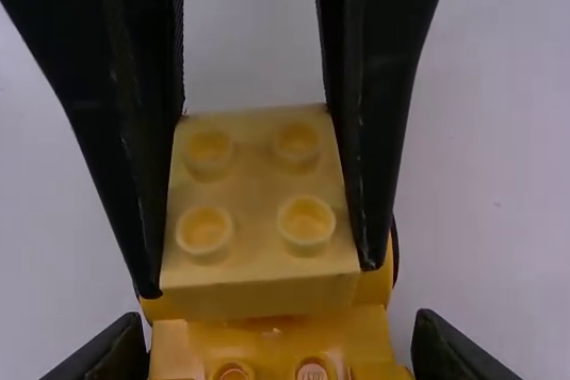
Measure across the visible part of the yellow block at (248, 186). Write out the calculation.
Real size ~ 4.1 cm
Edges: (244, 111), (256, 316)
Size in the image = sqrt((256 - 244)**2 + (316 - 111)**2) = 205 px
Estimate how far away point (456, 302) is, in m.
0.112
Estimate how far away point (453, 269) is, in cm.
11.7
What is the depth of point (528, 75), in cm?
15.5
